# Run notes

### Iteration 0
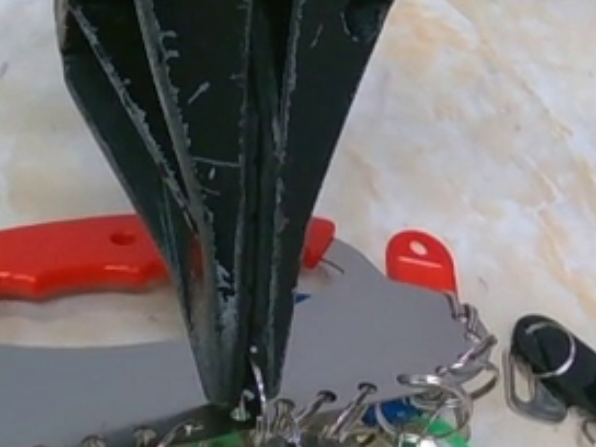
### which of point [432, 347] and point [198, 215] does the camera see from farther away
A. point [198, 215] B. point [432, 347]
B

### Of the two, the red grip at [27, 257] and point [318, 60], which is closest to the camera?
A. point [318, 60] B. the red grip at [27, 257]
A


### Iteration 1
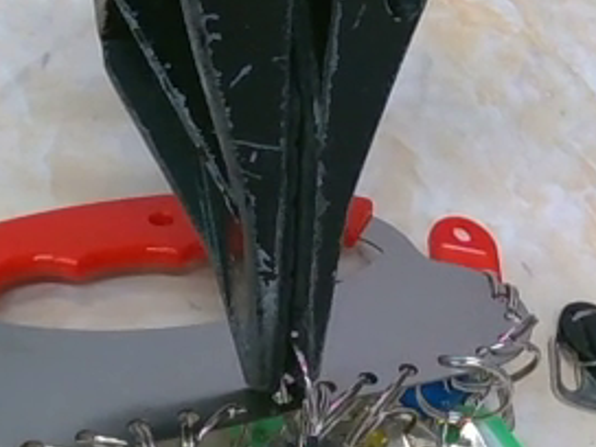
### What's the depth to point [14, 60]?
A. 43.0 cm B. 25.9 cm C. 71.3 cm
B

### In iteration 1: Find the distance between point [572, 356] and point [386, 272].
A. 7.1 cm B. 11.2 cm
A


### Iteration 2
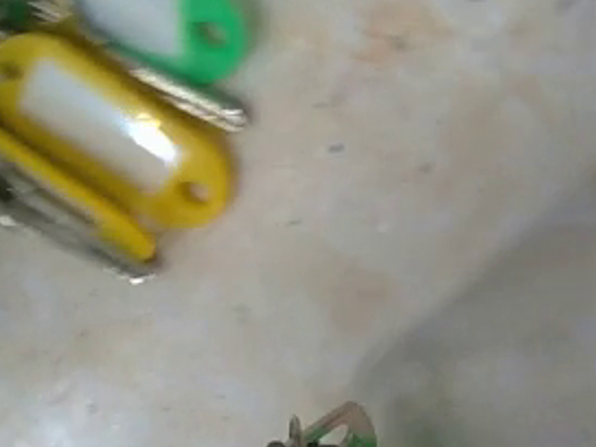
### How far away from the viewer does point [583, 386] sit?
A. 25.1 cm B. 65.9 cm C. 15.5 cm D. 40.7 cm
C

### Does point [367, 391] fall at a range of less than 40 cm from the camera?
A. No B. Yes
B

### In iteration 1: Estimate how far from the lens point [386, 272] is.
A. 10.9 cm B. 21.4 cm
B


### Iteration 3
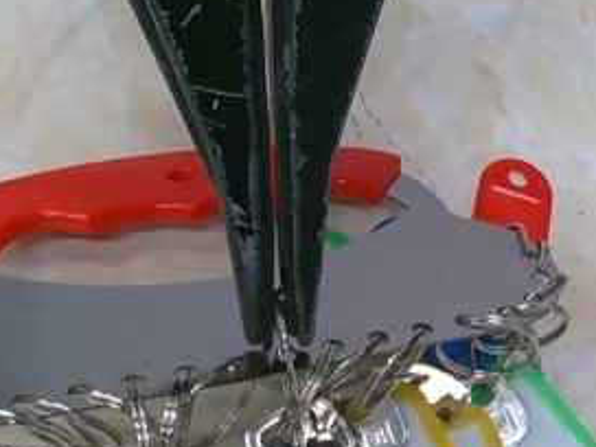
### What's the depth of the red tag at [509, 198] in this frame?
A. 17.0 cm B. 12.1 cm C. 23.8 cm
C

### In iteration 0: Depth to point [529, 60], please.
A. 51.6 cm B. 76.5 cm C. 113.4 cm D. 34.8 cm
D

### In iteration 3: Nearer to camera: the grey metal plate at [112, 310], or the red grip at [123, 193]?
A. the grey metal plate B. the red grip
A

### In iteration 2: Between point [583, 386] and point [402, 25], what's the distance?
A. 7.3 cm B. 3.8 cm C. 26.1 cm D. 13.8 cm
A

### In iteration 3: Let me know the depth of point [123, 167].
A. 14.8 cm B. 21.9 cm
B

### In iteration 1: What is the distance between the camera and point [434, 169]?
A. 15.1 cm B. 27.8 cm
B

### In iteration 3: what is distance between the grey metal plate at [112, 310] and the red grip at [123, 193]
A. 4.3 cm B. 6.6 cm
A

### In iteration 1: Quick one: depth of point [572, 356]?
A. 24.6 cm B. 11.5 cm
A

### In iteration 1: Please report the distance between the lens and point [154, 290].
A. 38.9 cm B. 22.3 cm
B

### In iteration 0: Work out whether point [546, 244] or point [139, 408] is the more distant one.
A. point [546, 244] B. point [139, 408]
A

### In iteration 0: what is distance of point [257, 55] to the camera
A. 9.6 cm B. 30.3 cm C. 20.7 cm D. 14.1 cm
D

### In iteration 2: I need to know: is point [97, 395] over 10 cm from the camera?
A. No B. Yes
B

